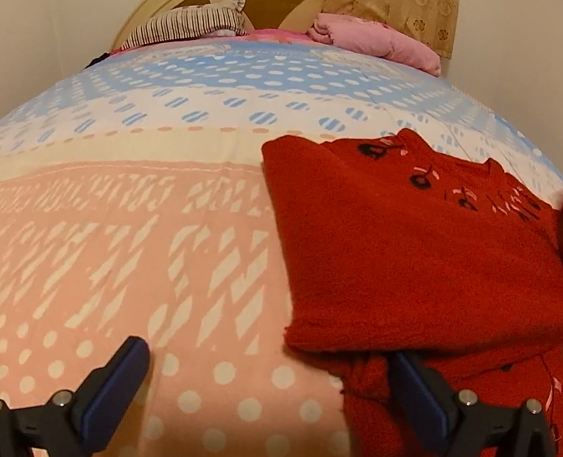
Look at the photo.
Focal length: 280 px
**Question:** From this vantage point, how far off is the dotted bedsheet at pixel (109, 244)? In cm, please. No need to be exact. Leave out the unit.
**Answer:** 15

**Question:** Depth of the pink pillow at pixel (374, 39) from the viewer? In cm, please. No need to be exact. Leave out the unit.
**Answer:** 94

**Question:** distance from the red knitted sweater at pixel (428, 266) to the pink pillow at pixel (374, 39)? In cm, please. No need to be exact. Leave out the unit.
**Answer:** 120

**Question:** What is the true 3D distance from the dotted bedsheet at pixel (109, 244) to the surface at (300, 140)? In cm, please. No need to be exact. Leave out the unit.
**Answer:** 15

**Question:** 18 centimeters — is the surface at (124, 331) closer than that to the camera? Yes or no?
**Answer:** yes

